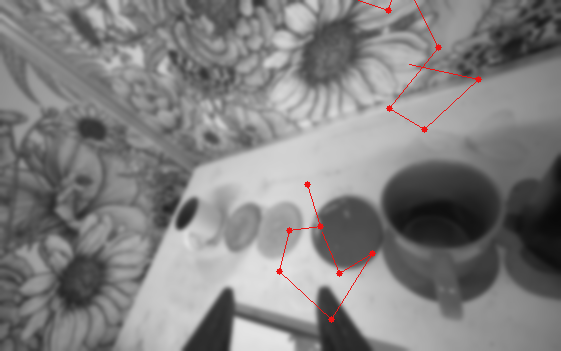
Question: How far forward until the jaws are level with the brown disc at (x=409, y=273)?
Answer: Approximately 10.8cm.

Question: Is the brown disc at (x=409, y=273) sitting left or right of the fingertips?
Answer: Right.

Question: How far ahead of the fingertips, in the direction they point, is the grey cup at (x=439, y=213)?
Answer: Approximately 13.6cm.

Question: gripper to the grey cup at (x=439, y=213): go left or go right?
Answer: Right.

